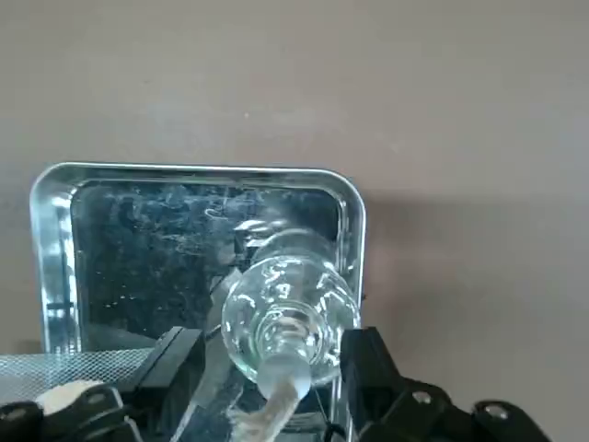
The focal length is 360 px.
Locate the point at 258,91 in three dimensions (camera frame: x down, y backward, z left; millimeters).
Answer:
(-82, -220, 24)

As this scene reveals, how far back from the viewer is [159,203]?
9.20 inches

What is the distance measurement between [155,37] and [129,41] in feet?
0.06

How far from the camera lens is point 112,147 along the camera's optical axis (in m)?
0.23

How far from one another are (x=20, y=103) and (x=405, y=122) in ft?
0.81

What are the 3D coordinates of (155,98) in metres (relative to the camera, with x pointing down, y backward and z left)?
(-0.080, -0.224, 0.090)

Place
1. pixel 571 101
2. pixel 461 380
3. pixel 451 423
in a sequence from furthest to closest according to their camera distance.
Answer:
pixel 461 380, pixel 571 101, pixel 451 423

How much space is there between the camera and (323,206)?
8.95 inches

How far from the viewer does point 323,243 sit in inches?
9.10

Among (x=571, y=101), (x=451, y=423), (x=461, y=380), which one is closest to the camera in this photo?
(x=451, y=423)

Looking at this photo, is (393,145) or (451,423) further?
(393,145)

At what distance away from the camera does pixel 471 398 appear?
0.24 m

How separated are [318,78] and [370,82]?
3.1cm

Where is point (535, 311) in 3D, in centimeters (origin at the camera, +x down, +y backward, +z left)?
(5.7, -23.2, -15.6)

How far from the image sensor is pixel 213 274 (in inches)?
9.44

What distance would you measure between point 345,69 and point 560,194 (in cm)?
15.4

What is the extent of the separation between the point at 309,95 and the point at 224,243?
109 mm

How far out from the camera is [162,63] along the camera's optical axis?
0.22 m

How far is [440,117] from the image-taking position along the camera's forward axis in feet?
0.71

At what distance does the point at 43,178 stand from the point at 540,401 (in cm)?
35.2

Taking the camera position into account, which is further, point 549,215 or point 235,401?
point 235,401

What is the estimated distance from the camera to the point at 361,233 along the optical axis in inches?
8.32
